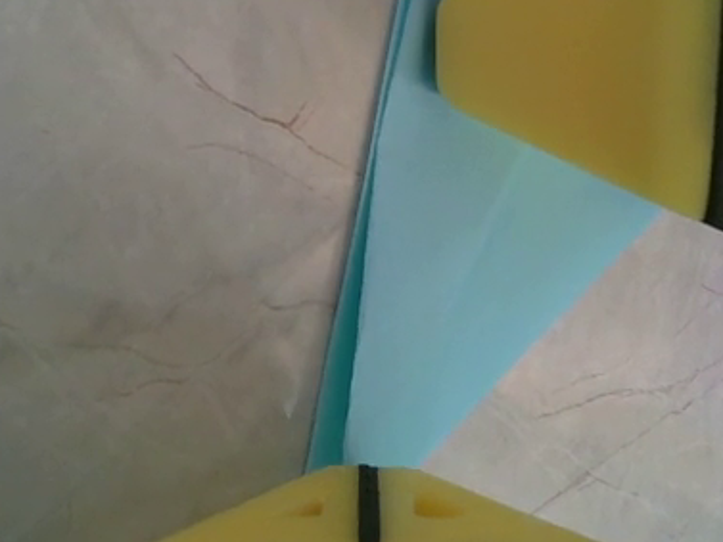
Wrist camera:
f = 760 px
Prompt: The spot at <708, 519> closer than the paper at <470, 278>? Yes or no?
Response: no

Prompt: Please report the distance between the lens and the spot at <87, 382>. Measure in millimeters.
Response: 82 millimeters

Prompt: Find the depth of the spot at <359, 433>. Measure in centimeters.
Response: 10.6 centimeters

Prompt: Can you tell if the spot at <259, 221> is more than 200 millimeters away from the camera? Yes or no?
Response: no

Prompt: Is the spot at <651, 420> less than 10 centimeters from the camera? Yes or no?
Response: no

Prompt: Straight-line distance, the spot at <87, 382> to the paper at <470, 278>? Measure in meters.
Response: 0.057 meters

